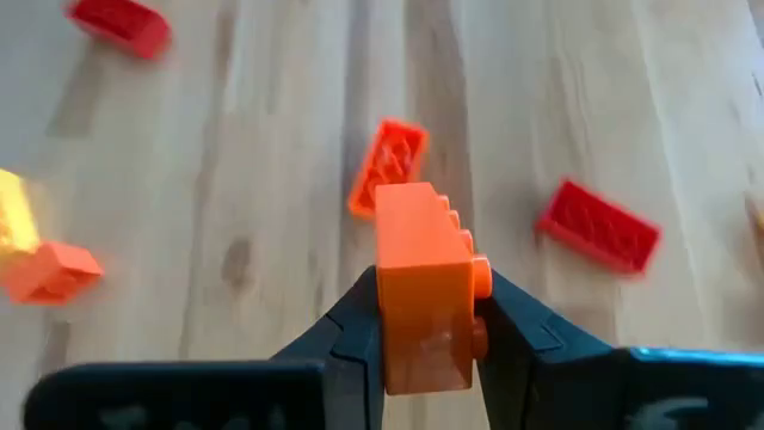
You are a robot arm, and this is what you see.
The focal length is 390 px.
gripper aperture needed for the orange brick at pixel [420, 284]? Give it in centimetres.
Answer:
Roughly 2.0 cm
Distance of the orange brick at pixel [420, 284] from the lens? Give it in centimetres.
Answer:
Roughly 8.0 cm
